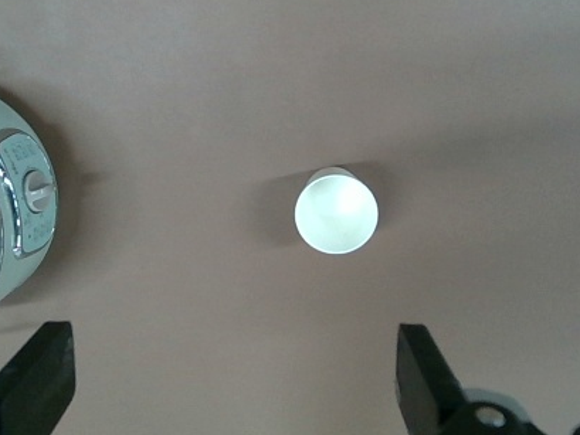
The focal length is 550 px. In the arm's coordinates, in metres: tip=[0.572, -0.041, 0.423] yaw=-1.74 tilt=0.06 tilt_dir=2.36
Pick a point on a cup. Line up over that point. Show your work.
Cup: at (336, 214)
Where the gripper would land: (274, 148)
Error right in the picture ≈ 0.060 m
Error up in the picture ≈ -0.054 m
Picture right, in the arm's axes = (cos(yaw), sin(yaw)) = (cos(-1.74), sin(-1.74)) = (-0.168, -0.986)
Picture up, in the arm's axes = (-sin(yaw), cos(yaw)) = (0.986, -0.168)
Move = error right · picture right + error up · picture up = 0.060 · (-0.168, -0.986) + (-0.054) · (0.986, -0.168) = (-0.063, -0.050) m
Target = tip + move = (0.572, -0.041) + (-0.063, -0.050) = (0.509, -0.091) m
Length of the move = √((-0.063)² + (-0.050)²) = 0.080 m
Lined up before moving (within 0.02 m)? 0.080 ≥ 0.02, so no
